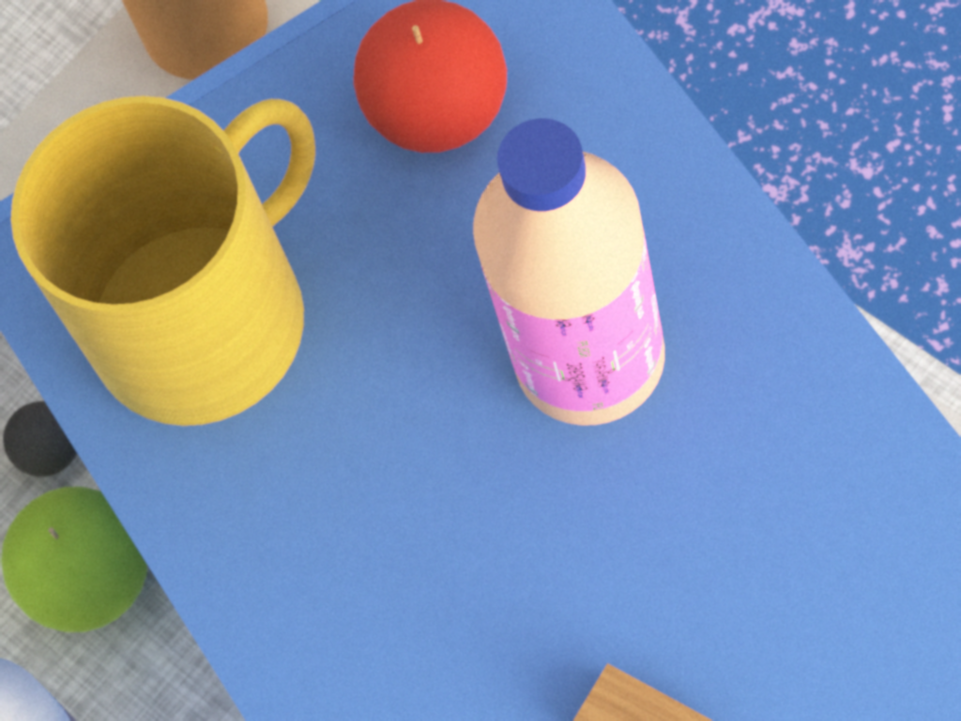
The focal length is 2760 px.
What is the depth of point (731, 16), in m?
2.474
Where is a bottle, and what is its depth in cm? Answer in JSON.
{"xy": [570, 276], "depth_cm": 99.1}
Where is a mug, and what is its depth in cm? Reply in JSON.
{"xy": [150, 233], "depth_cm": 115.8}
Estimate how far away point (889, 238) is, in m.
2.368
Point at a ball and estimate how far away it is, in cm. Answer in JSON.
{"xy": [37, 441], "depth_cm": 142.5}
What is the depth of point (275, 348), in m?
1.115
